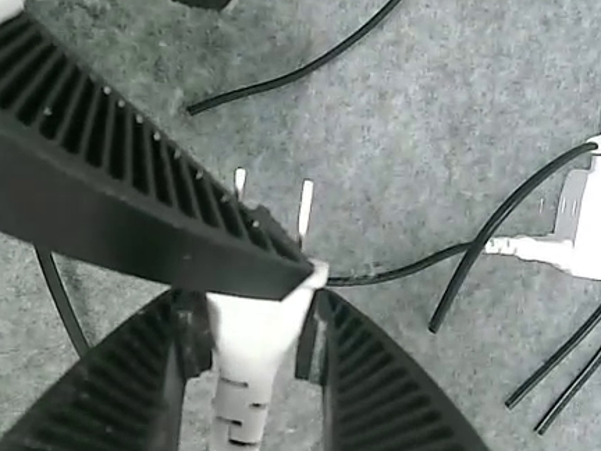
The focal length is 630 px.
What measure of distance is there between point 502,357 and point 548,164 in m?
0.110

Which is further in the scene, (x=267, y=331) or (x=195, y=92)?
(x=195, y=92)

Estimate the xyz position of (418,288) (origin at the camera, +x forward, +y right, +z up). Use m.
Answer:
(0.305, 0.057, -0.031)

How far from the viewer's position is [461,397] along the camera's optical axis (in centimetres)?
33.1

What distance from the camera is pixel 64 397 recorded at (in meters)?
0.092

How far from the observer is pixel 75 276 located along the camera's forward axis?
260 millimetres

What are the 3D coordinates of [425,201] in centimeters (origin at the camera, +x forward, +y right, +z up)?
(29.2, 5.8, 1.1)

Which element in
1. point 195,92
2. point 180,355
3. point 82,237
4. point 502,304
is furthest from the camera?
point 502,304

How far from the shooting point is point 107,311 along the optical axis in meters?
0.268

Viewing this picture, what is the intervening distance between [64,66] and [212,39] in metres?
0.161

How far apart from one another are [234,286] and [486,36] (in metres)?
0.219

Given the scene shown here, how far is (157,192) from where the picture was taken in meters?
0.093

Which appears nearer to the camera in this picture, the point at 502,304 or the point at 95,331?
the point at 95,331

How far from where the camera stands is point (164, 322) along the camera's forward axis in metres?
0.113

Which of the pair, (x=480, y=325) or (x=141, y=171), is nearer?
(x=141, y=171)

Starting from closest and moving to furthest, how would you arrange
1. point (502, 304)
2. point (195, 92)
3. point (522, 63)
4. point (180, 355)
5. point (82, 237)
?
point (82, 237), point (180, 355), point (195, 92), point (522, 63), point (502, 304)

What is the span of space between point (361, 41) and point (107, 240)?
198mm

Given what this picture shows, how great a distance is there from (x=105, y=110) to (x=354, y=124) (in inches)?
7.36

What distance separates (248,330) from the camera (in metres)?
0.120

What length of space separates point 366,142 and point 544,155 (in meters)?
0.092

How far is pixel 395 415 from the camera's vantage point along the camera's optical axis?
0.310 feet

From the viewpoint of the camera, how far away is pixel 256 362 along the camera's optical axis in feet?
0.404

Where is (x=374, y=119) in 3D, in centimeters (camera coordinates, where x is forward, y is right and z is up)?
(27.3, 3.3, 4.7)
